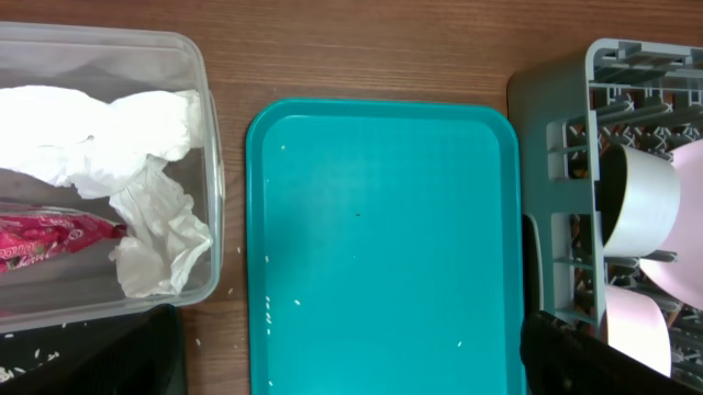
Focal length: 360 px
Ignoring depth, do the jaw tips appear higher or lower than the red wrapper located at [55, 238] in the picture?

lower

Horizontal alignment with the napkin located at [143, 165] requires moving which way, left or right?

left

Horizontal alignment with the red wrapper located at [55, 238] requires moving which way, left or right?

left

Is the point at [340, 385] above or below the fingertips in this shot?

below

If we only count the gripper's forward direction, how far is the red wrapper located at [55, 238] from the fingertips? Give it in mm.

136 millimetres

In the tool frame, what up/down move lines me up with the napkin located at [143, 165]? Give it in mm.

32 millimetres down

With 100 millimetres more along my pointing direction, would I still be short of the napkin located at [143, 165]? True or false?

true

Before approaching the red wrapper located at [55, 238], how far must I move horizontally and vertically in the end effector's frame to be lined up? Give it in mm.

205 millimetres to the left and 60 millimetres down

